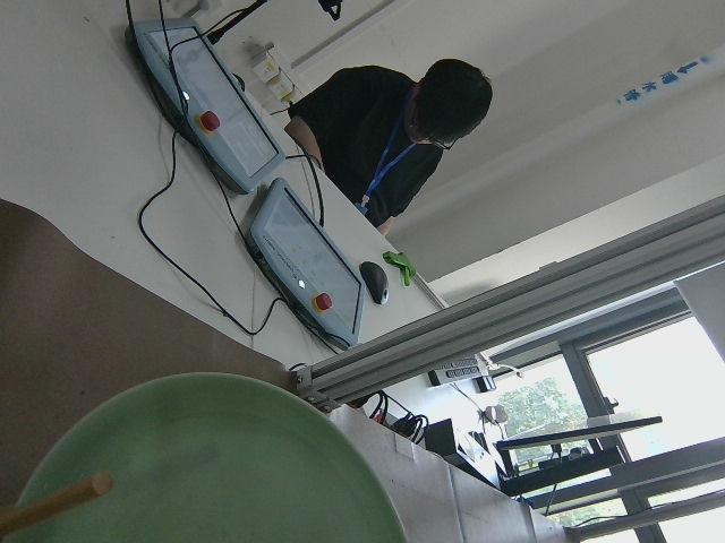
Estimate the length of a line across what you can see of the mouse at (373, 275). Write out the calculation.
True span ≈ 10.3 cm
Edge pixels: (367, 261), (385, 301)
Span in the image = √((385 − 367)² + (301 − 261)²) = 44 px
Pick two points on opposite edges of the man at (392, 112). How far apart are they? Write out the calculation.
True span ≈ 41.3 cm
Edge pixels: (347, 67), (440, 160)
Span in the image = √((440 − 347)² + (160 − 67)²) = 132 px
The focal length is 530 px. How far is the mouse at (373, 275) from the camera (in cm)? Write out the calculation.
Depth = focal length × true span ÷ span in the image = 530 × 10.3 ÷ 44 = 124.1 cm
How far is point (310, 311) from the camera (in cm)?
88.7
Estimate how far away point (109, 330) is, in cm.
42.8
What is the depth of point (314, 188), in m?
1.180
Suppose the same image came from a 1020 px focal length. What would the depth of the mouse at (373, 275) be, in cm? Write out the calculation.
Depth = focal length × true span ÷ span in the image = 1020 × 10.3 ÷ 44 = 238.8 cm
